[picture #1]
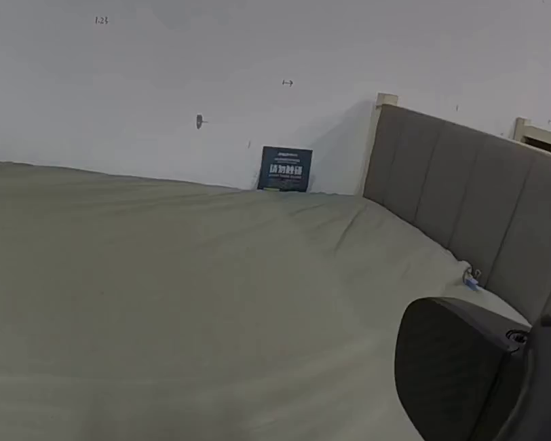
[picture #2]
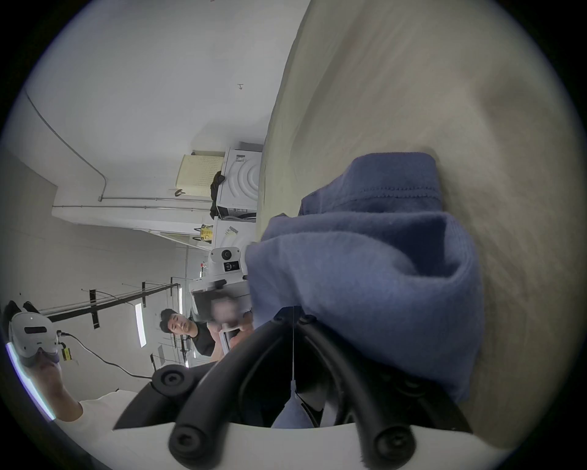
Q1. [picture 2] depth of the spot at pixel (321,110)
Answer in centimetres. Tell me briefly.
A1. 19.9 centimeters.

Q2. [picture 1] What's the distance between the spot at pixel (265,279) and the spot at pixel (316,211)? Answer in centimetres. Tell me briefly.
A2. Just about 39.7 centimeters.

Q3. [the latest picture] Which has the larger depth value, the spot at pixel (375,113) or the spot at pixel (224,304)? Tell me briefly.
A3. It's the spot at pixel (224,304).

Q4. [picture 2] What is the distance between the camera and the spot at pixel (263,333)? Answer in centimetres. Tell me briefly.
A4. Its depth is about 7.4 centimeters.

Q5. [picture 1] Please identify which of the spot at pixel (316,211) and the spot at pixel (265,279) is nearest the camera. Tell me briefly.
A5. The spot at pixel (265,279), it seems.

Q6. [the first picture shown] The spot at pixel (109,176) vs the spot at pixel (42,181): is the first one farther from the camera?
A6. Yes.

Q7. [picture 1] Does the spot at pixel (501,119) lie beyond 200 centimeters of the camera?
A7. No.

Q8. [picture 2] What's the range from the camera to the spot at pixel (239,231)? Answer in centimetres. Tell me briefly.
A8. The camera is 129.6 centimeters from the spot at pixel (239,231).

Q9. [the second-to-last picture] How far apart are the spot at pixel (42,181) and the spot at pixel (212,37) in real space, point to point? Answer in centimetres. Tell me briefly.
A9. Around 63.8 centimeters, point to point.

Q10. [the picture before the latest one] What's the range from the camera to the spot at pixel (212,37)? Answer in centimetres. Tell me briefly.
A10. Somewhere near 101.7 centimeters.

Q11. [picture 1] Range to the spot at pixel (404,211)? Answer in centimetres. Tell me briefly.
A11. Depth: 124.2 centimeters.

